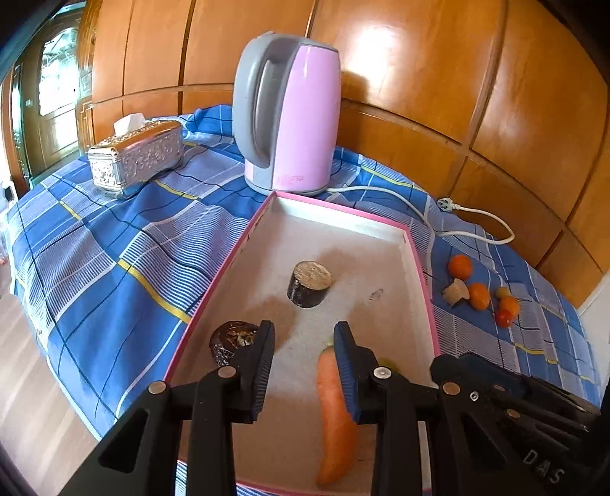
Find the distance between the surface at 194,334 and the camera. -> 15 centimeters from the camera.
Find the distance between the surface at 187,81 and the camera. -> 46 centimeters from the camera.
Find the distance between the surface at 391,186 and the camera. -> 46 centimeters from the camera.
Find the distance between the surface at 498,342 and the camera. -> 22 centimeters from the camera.
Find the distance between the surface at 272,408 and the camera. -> 14 centimeters from the camera.
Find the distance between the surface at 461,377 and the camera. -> 9 centimeters from the camera.
